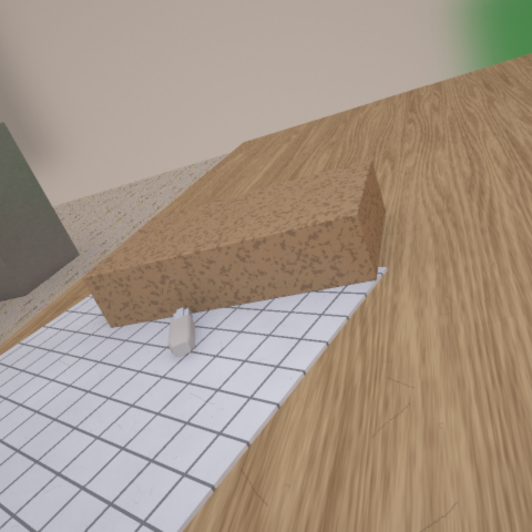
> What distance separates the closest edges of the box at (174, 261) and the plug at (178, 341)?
0.3 in.
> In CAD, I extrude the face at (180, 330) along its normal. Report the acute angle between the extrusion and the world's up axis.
1 degree.
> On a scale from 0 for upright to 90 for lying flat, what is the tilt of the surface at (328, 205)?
90 degrees.
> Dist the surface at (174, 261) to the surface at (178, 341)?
2.5 in.
